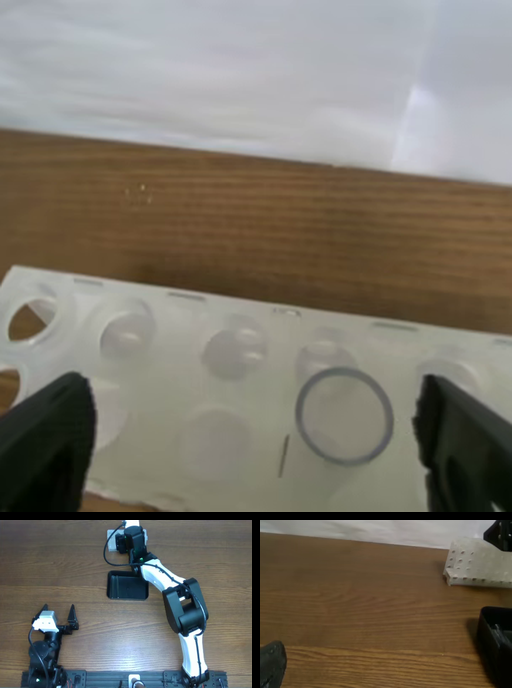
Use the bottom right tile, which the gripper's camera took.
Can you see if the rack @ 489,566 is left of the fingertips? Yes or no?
No
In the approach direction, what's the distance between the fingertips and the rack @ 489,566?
35.5 centimetres
